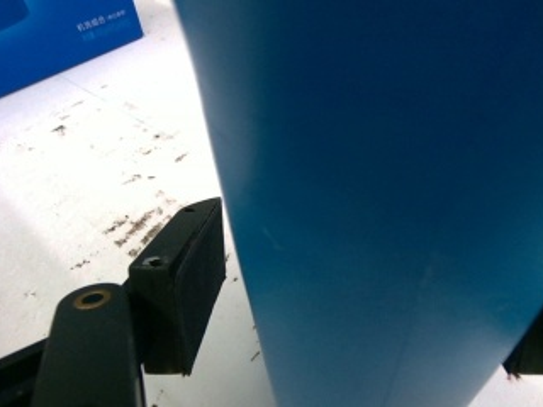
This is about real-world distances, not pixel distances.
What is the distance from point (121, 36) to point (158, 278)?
0.356 metres

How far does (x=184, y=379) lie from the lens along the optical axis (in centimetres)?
14.8

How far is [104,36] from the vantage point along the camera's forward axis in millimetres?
346

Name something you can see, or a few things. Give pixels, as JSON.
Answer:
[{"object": "bottle", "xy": [414, 170]}]

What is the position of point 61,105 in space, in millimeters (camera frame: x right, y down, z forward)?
(-161, -75, 296)

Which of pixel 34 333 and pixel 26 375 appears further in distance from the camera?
pixel 34 333

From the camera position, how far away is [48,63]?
32.3 centimetres

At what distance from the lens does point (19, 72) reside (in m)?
0.312

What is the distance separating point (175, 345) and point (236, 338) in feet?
0.292

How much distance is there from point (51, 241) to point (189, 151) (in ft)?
0.303

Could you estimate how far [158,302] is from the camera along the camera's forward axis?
0.231ft

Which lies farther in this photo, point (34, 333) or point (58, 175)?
point (58, 175)

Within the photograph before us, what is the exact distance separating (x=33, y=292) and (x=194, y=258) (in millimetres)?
144

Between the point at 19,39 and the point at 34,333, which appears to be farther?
the point at 19,39

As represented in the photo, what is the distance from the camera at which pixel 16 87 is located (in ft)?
1.034

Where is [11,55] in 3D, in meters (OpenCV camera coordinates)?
(-0.202, -0.116, 0.302)

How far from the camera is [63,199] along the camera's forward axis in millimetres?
224

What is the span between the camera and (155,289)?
7.0 cm
